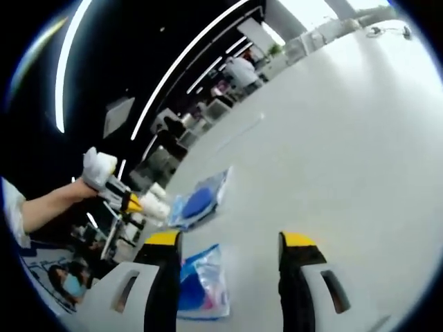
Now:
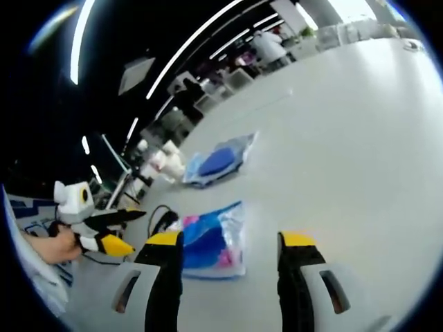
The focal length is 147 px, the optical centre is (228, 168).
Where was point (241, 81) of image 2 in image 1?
[219, 112]
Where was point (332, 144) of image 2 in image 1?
[306, 166]
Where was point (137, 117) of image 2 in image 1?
[125, 159]
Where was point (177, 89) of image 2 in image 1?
[159, 128]
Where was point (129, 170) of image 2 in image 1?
[119, 216]
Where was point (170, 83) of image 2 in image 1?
[153, 122]
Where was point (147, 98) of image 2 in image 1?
[131, 139]
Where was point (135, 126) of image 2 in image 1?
[123, 168]
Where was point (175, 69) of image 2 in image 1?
[156, 107]
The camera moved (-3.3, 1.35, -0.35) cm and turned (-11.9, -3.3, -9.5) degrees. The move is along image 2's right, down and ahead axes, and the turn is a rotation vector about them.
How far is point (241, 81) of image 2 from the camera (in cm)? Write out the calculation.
Same point in image 1: (219, 112)
Lens distortion: too large to triangulate
Depth ≈ 218.8 cm
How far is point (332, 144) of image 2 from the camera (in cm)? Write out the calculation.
Same point in image 1: (306, 166)
Lens distortion: too large to triangulate
Depth ≈ 16.2 cm
